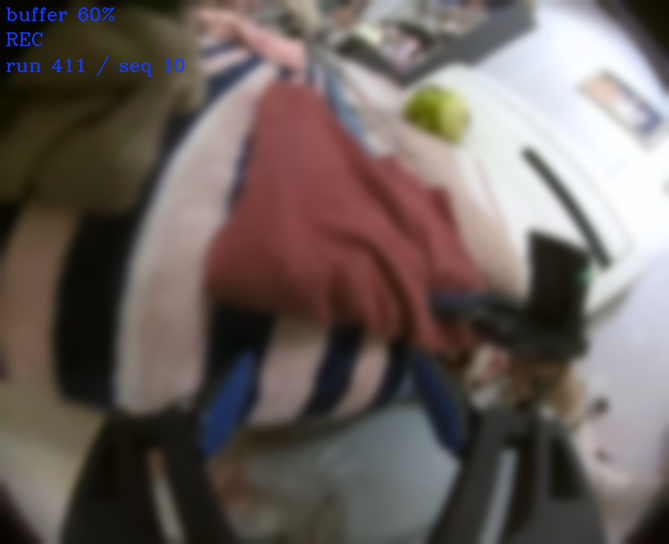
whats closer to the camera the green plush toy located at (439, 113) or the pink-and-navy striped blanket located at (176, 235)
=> the pink-and-navy striped blanket
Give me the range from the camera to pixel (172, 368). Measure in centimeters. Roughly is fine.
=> 8 centimeters
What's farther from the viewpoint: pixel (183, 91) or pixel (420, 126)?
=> pixel (420, 126)
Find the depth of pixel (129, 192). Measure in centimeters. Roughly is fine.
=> 7 centimeters
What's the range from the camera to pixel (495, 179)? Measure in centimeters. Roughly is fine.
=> 76 centimeters
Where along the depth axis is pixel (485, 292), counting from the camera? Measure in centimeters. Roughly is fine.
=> 25 centimeters
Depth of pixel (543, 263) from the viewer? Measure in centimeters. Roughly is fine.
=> 19 centimeters
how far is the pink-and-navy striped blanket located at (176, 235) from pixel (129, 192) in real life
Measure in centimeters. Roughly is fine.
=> 3 centimeters
